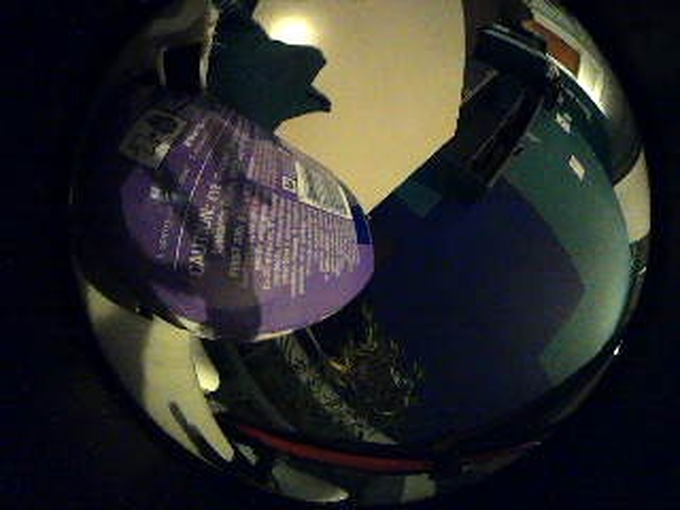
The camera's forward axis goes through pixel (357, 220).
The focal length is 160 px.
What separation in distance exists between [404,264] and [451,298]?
0.507 m

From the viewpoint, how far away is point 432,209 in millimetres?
1430

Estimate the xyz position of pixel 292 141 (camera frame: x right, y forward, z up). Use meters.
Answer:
(-0.126, 0.264, 0.135)

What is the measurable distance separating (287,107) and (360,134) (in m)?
0.194

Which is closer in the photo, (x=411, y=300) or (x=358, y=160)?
(x=358, y=160)

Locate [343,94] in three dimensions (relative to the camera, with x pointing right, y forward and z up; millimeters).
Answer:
(-33, 257, 228)

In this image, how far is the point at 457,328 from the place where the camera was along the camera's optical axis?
0.907 metres

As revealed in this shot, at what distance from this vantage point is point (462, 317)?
0.926 m

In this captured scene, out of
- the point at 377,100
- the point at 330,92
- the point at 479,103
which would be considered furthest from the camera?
the point at 479,103

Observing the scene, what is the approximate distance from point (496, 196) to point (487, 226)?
10.75 inches

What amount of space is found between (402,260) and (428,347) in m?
0.801

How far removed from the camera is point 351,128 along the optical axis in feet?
1.076

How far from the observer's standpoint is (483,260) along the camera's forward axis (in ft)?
3.285

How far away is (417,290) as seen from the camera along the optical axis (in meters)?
1.237

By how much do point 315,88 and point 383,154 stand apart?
0.296m

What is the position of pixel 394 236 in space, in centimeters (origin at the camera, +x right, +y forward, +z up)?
(34.2, 157.2, -22.9)

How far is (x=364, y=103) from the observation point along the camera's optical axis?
0.972 ft

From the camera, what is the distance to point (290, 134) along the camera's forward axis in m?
0.253

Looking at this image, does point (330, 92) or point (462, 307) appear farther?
point (462, 307)

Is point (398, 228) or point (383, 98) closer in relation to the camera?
point (383, 98)

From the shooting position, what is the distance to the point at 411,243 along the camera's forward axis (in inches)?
56.68

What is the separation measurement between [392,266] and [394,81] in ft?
4.742

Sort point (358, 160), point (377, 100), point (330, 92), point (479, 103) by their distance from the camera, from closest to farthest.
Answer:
point (330, 92)
point (377, 100)
point (358, 160)
point (479, 103)
